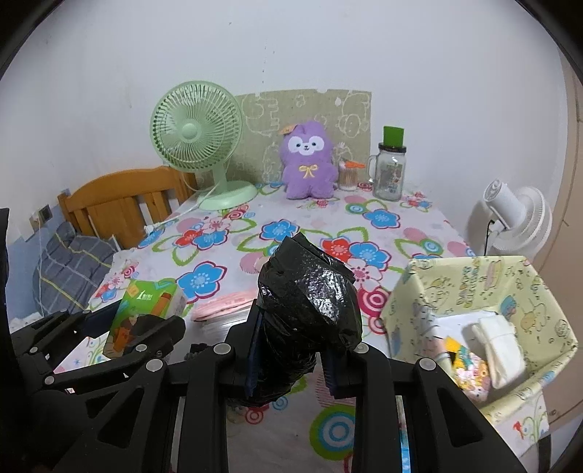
(1) Estimate the distance from the camera to the surface at column 145, row 416. Use millimetres.
Solution: 40 mm.
(2) the depth at the surface at column 289, row 318? Use millimetres.
Solution: 86 mm.
(3) What's the z-distance of the surface at column 268, row 215 from the camera? Use millimetres.
Solution: 492 mm.
(4) Could you work out the distance between the surface at column 413, row 340 and the surface at column 176, row 178? Use millimetres.
Solution: 755 mm.
(5) need distance the surface at column 268, row 215 to the surface at column 202, row 135
Use millimetres.
Solution: 233 mm.
(6) Estimate the distance from the camera to the surface at column 413, row 340. Use millimetres.
Solution: 151 mm.
(7) Measure how far the surface at column 145, row 416 and the surface at column 289, row 318 are from each other. Use millimetres.
Solution: 65 mm.
(8) What is the depth value of the surface at column 202, row 135? Use millimetres.
Solution: 400 mm.
